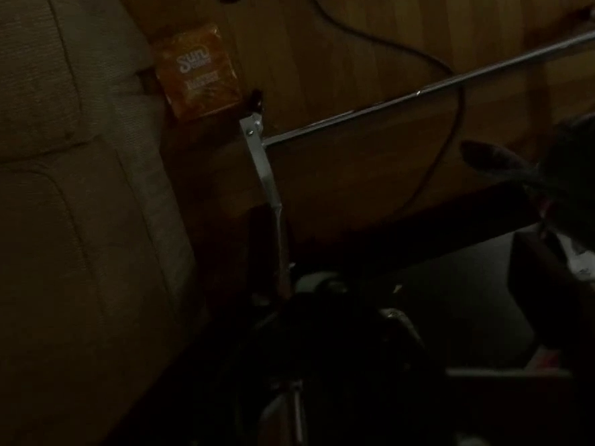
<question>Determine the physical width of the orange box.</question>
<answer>143 mm or so.</answer>
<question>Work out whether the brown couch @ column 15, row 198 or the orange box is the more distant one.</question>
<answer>The orange box is further.</answer>
